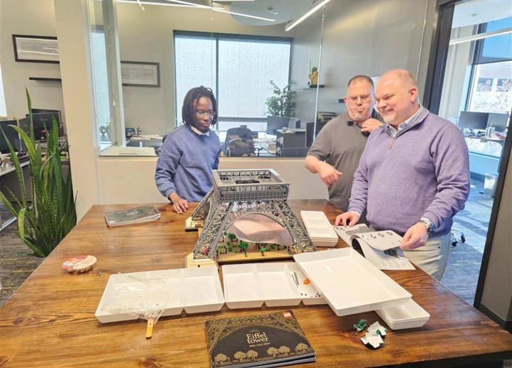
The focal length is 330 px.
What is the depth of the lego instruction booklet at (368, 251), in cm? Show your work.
Edge pixels: (334, 227), (415, 269)
True span ≈ 35.3 cm
Span in pixels = √((415 - 334)² + (269 - 227)²) = 91 px
Depth = focal length · true span / span in pixels = 330 · 35.3 / 91 = 128.0 cm
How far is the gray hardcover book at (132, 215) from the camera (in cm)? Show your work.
Edge pixels: (105, 220), (159, 211)
True span ≈ 27.1 cm
Span in pixels = √((159 - 105)² + (220 - 211)²) = 55 px
Depth = focal length · true span / span in pixels = 330 · 27.1 / 55 = 162.6 cm
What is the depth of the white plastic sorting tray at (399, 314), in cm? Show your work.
Edge pixels: (375, 311), (429, 317)
True span ≈ 15.1 cm
Span in pixels = √((429 - 375)² + (317 - 311)²) = 54 px
Depth = focal length · true span / span in pixels = 330 · 15.1 / 54 = 92.3 cm
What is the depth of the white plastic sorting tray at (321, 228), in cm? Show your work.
Edge pixels: (310, 210), (329, 247)
True span ≈ 18.4 cm
Span in pixels = √((329 - 310)² + (247 - 210)²) = 42 px
Depth = focal length · true span / span in pixels = 330 · 18.4 / 42 = 144.6 cm
